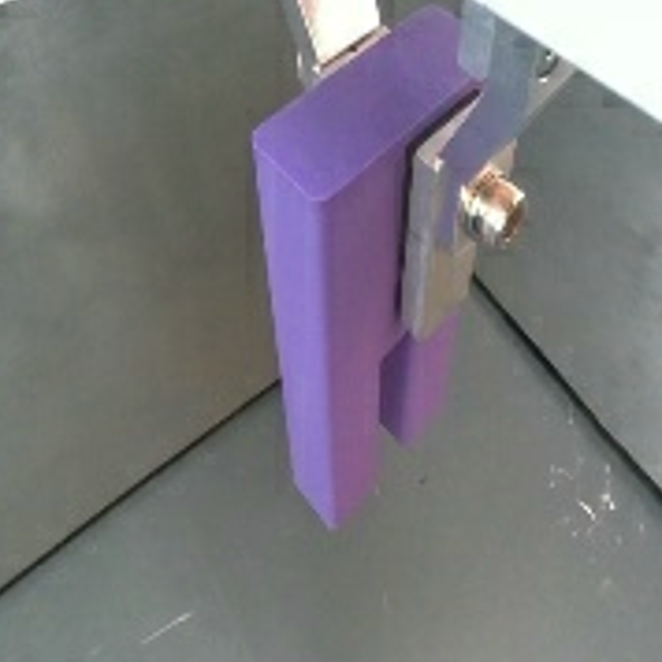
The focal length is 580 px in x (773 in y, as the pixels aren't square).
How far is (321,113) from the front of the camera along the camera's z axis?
135 mm

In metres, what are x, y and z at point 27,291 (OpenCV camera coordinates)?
(-0.165, -0.016, 0.323)

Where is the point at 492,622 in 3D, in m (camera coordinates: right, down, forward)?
(0.094, 0.127, 0.326)

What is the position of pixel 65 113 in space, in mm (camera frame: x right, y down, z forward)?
(-144, -88, 326)

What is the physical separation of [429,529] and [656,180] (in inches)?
8.97

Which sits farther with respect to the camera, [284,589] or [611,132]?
[611,132]

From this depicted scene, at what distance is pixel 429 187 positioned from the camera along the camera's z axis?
0.430ft

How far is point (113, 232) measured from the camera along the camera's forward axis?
34.1 centimetres

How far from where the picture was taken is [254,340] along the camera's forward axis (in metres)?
0.385

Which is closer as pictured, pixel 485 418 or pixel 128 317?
pixel 128 317

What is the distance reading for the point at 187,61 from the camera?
35.4cm

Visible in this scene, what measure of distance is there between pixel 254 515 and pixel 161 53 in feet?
0.693

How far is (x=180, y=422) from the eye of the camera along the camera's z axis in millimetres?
366

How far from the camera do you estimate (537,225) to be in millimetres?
420

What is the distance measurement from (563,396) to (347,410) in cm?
28.4

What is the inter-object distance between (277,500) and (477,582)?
0.128m

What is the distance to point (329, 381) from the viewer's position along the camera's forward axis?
15.4 centimetres

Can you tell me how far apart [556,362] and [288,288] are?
30.9cm

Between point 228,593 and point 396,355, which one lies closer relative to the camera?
point 396,355

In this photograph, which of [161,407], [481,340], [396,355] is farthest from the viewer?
[481,340]

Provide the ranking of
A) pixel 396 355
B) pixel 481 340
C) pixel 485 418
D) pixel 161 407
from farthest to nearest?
pixel 481 340 > pixel 485 418 > pixel 161 407 > pixel 396 355

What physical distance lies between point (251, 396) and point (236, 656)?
125 mm

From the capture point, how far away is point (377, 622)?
325 mm
